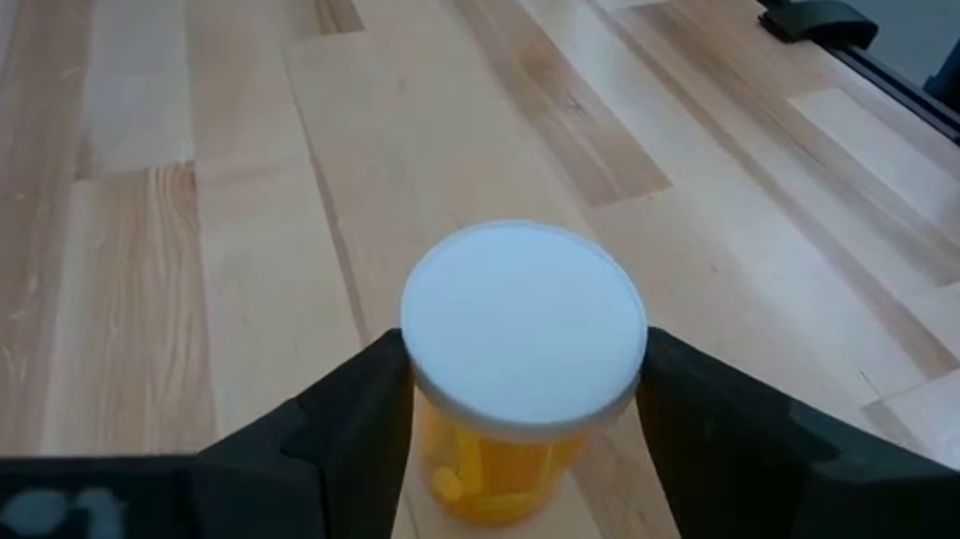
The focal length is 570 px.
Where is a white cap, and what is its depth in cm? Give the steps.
Location: (522, 312)
Edge pixels: (402, 331), (646, 331)
Span in pixels = 646 − 402 = 244 px
Physical span ≈ 4.2 cm
Distance from the camera = focal length × physical span / span in pixels = 570 × 4.2 / 244 = 9.8 cm
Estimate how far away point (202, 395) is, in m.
0.160
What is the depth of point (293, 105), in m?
0.248
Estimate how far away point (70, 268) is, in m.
0.186
